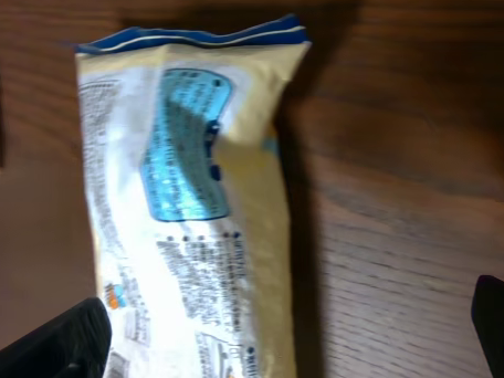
The barcode at 118,364 is positioned to the gripper's left.
Counting only the direction the gripper points, the barcode at 118,364 is ahead of the jaw tips by 0.055 m.
